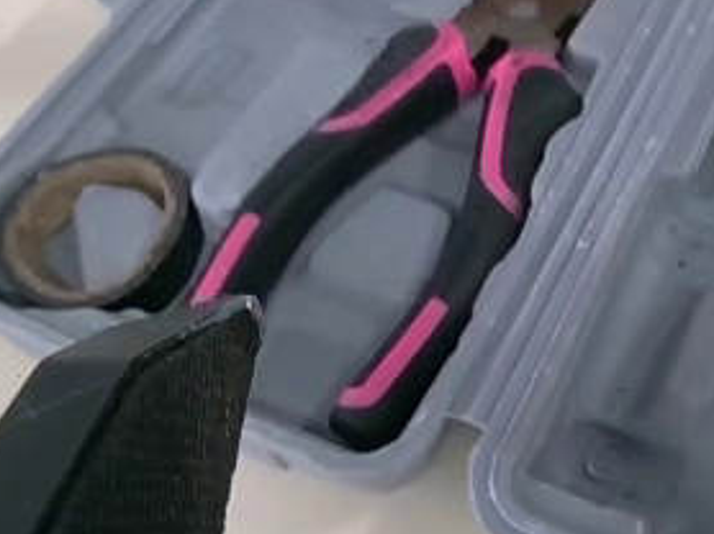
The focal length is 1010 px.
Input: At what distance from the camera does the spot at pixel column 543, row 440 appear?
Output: 0.184 meters
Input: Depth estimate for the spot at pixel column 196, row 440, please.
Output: 0.088 meters
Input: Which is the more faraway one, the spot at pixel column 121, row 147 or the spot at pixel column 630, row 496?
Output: the spot at pixel column 121, row 147
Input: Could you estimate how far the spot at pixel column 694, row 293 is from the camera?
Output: 0.203 meters
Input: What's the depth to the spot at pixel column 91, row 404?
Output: 0.075 meters
